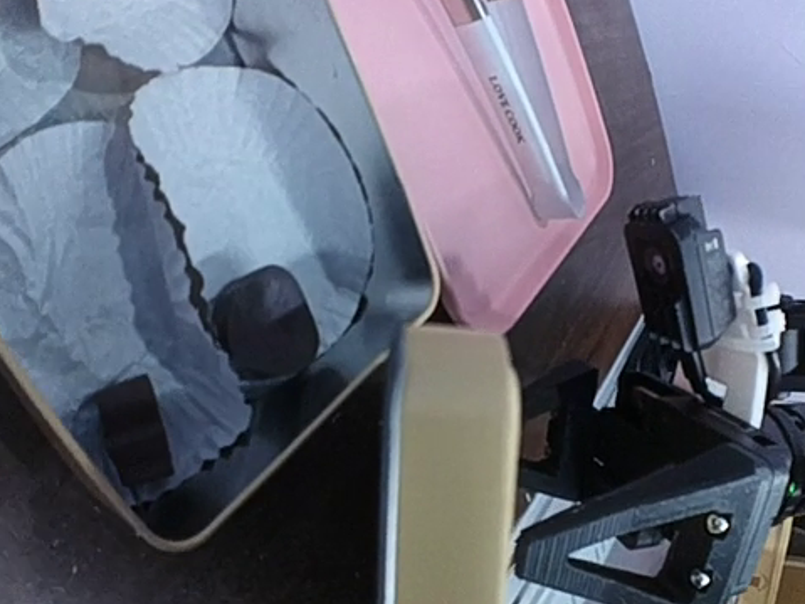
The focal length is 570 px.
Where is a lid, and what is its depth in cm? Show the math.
Location: (452, 386)
Edges: (383, 535), (509, 542)
Size in the image = sqrt((509 - 383)**2 + (542 - 535)**2) = 126 px
Actual size ~ 1.3 cm
Depth = focal length * actual size / size in the image = 570 * 1.3 / 126 = 5.9 cm
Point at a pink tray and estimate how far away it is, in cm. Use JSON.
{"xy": [498, 256], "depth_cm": 28.4}
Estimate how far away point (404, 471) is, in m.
0.058
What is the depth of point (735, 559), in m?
0.158
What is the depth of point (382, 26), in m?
0.213
